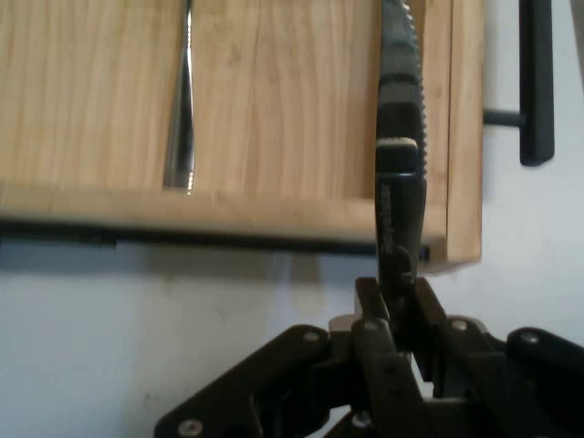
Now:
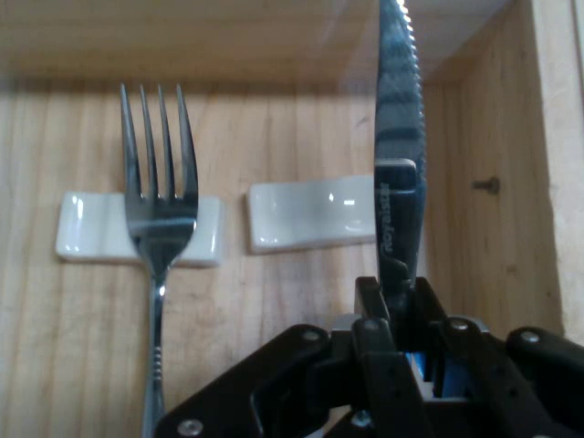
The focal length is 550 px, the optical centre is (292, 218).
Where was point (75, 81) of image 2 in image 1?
out of view
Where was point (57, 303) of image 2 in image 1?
[123, 11]
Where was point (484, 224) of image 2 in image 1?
out of view
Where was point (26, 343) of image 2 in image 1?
[103, 34]
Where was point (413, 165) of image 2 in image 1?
moved
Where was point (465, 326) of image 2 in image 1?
on the gripper
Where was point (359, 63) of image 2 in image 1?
out of view
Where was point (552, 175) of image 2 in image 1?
out of view
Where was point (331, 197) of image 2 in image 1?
out of view
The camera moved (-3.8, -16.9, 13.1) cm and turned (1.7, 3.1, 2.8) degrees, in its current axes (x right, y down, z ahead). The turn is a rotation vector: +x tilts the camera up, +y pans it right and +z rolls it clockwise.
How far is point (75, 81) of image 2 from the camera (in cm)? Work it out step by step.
Match in image 1: out of view, so can't triangulate
Estimated depth ≈ 28.5 cm
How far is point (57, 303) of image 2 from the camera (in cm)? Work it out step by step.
Match in image 1: (123, 11)
Lens distortion: small
With the camera's turn undone = (123, 11) rotated by (-1.7, -3.1, -2.8) degrees = (82, 35)
Parallax in y = 35 - 303 = -268 px
Pixels from centre = 35 - 218 = -183 px
Depth = (focal length · move down - pixels from centre · move ahead) / parallax = (550 · (-16.9) - (-183) · 13.1) / (-268) = (-9295 - (-2397.3)) / (-268) = -6897.7 / (-268) = 25.7 cm
